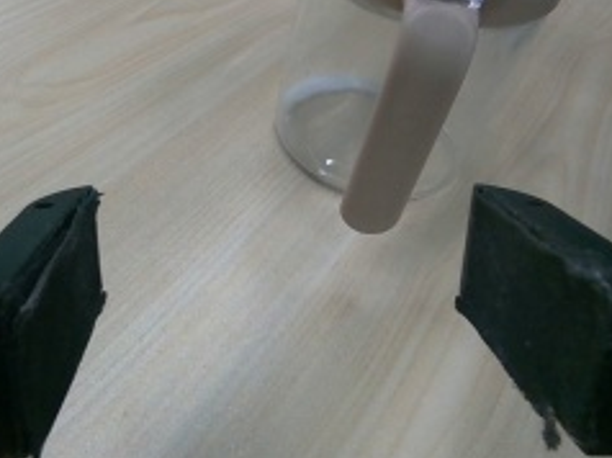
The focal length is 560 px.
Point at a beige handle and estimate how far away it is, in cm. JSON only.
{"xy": [438, 34], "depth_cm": 12.9}
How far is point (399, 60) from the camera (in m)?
0.13
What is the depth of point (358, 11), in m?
0.16
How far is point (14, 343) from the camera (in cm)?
6.6
